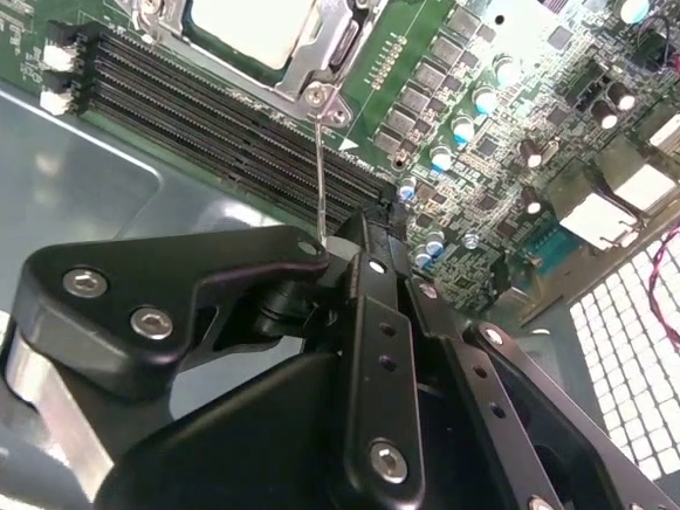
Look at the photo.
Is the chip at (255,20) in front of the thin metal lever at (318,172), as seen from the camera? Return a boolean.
true
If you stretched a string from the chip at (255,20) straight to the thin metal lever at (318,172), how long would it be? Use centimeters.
~6.4 centimeters
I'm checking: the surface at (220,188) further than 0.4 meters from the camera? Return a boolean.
false
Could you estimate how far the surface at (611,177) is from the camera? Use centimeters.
~17.0 centimeters
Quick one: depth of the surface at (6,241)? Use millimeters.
~158 millimeters
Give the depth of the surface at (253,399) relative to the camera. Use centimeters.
~7.0 centimeters
